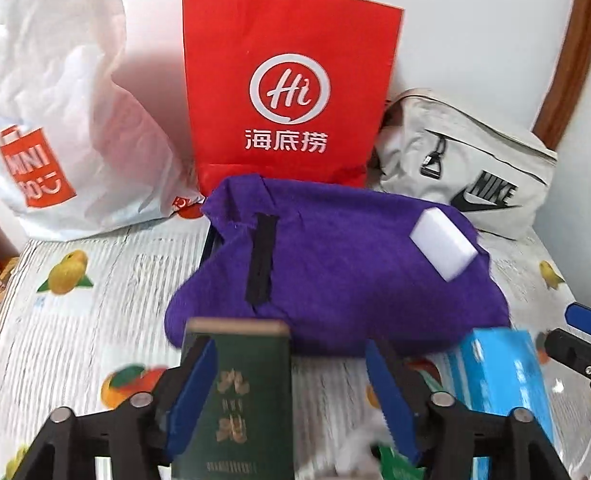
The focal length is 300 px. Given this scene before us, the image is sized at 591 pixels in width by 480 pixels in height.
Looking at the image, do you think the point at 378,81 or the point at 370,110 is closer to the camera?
the point at 378,81

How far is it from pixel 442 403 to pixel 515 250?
490 mm

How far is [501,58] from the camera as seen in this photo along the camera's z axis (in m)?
0.381

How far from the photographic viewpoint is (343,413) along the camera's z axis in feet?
0.727

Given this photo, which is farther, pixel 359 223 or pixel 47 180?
pixel 359 223

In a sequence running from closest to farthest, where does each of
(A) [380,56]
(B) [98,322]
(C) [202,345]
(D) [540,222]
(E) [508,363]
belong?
(C) [202,345] → (E) [508,363] → (B) [98,322] → (A) [380,56] → (D) [540,222]

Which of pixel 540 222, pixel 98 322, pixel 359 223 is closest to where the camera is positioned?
pixel 98 322

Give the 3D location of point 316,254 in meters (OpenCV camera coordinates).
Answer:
(0.024, 0.016, 0.338)

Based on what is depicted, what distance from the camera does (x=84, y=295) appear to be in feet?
0.863

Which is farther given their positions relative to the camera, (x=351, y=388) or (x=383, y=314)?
(x=383, y=314)

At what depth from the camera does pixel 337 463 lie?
0.183 metres

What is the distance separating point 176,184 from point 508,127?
502 mm

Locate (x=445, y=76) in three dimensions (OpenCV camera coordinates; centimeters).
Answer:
(26.3, -29.5, 41.4)

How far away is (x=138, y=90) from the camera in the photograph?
0.349m

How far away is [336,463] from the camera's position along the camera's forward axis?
185 mm

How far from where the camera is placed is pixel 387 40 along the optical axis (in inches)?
10.00

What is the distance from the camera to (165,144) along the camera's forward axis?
1.057 feet

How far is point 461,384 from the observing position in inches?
9.13

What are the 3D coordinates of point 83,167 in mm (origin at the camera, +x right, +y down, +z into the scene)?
(-203, -75, 224)

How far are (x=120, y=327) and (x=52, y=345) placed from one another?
0.292 ft

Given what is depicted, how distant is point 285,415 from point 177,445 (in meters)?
0.120

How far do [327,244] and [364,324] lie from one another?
11.0cm

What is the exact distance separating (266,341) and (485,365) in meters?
0.195
